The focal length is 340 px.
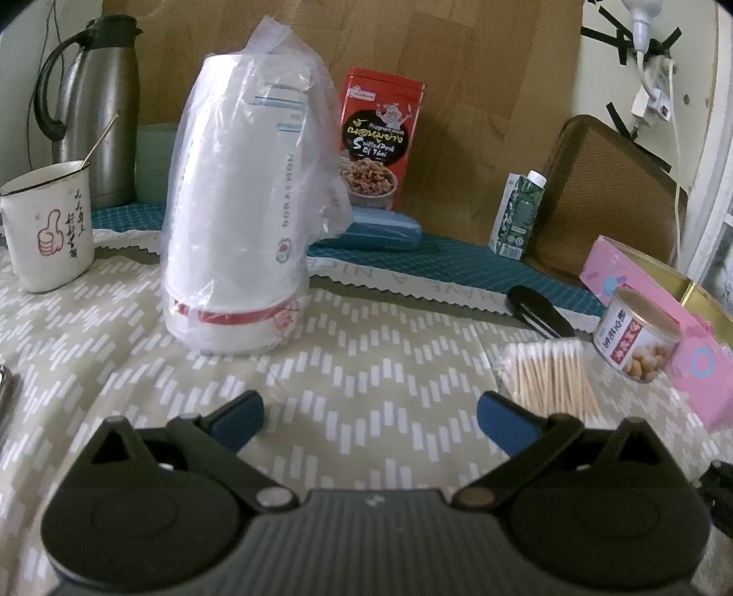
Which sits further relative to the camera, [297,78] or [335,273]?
[335,273]

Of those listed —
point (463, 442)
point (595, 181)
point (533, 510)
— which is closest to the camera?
point (533, 510)

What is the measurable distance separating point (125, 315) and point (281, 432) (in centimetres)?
12.2

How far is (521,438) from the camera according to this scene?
0.346 feet

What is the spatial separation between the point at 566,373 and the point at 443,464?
9.3 centimetres

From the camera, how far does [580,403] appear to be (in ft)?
0.544

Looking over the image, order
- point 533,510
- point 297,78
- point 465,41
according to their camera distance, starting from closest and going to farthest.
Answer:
point 533,510 → point 297,78 → point 465,41

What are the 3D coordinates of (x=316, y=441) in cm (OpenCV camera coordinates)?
(-2.6, 5.5, 14.3)

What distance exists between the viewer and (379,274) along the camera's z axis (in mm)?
293

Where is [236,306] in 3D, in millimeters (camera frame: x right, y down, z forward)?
(-69, -5, 161)

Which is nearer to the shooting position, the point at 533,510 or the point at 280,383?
the point at 533,510

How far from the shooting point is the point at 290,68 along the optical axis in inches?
4.79

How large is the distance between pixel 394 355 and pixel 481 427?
0.270 ft

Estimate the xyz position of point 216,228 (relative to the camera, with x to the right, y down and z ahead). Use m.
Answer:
(-0.072, -0.040, 0.140)

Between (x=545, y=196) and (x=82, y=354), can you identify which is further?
(x=545, y=196)

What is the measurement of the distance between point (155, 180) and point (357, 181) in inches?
10.56

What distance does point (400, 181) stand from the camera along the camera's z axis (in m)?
0.360

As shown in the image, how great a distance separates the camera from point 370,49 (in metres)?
0.350

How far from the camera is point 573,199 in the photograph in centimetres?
46.0

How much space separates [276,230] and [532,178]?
397 mm

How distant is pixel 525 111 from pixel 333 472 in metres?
0.509

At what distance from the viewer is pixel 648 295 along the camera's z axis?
11.38 inches

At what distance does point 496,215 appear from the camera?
487 mm
